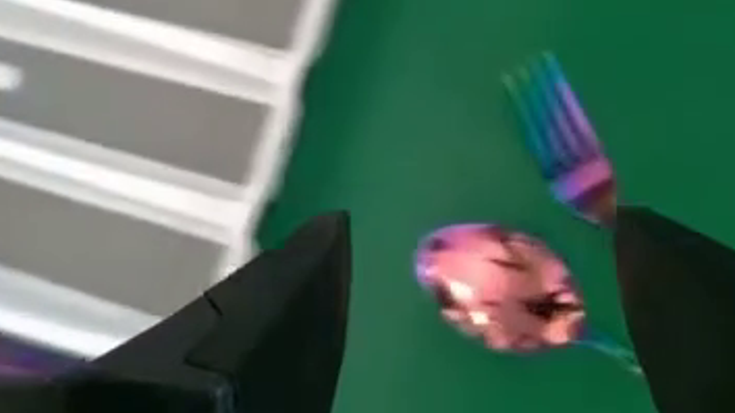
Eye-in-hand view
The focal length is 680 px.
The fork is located 172 mm from the end effector's fingertips.
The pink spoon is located 142 mm from the end effector's fingertips.
